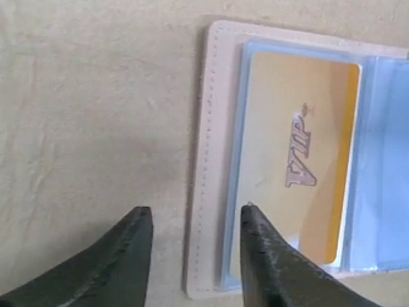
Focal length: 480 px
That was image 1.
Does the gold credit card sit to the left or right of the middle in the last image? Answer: right
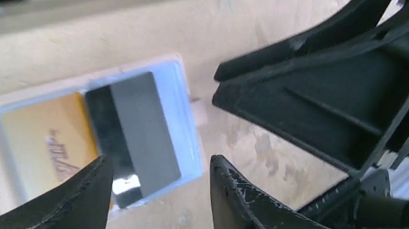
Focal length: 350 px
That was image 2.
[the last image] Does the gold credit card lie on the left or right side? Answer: left
